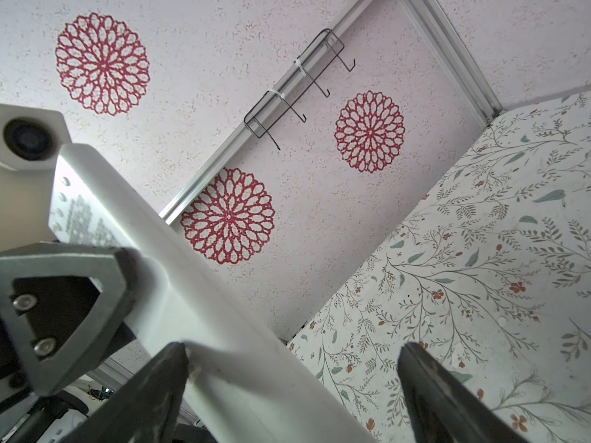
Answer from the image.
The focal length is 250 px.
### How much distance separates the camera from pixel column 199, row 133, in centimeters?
52.2 cm

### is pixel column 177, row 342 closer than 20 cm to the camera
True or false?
true

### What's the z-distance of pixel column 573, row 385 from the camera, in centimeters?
20.3 cm

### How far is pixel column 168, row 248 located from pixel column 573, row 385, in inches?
12.3 in

